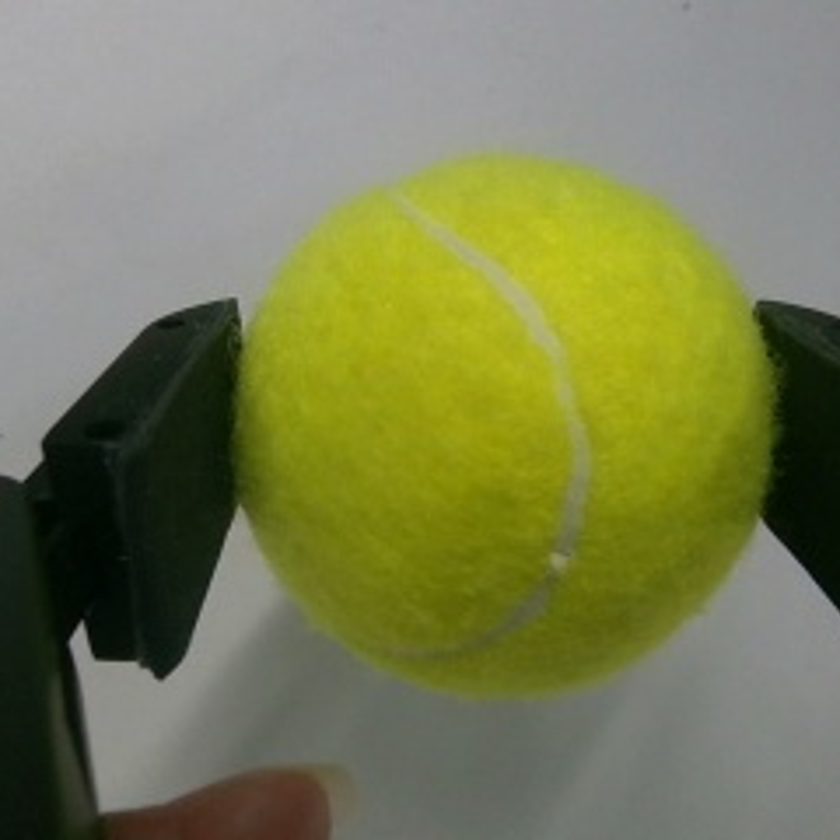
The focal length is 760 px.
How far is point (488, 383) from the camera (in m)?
0.061
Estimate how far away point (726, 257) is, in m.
0.210
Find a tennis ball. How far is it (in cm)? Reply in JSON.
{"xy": [502, 432], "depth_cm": 6.1}
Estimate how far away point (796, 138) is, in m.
0.234
